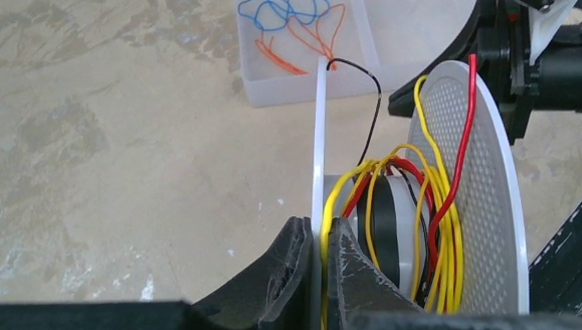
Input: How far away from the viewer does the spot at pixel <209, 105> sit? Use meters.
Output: The spot at pixel <209, 105> sits about 0.50 m away.
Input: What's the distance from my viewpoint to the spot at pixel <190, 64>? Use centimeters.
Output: About 52 cm from the camera.
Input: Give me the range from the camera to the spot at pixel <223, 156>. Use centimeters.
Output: Roughly 48 cm.
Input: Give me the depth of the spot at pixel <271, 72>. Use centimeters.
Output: Somewhere near 51 cm.
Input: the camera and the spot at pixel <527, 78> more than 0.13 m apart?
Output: Yes.
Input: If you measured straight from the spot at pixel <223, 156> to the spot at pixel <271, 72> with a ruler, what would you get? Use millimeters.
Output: I get 114 mm.
